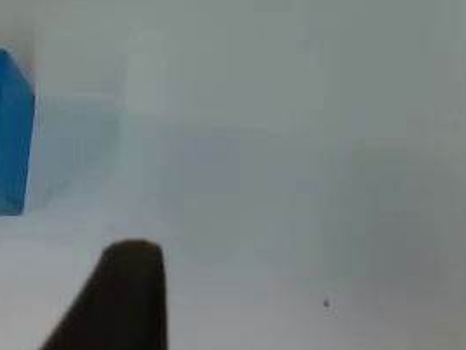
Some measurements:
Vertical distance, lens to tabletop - 392mm
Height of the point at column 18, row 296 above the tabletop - 0mm
